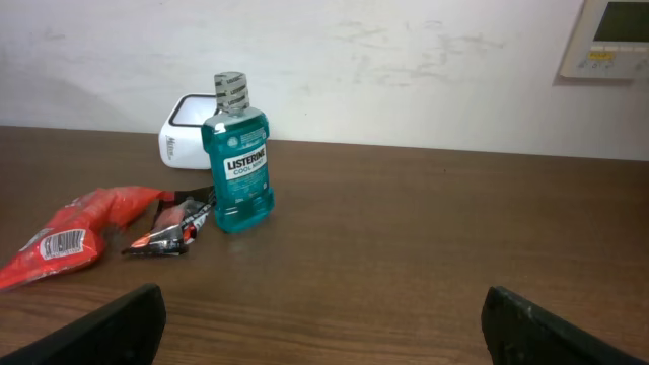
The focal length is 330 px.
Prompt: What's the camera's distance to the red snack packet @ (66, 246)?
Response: roughly 292 millimeters

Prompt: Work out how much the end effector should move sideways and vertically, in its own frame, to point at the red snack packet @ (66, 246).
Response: left 230 millimeters, down 104 millimeters

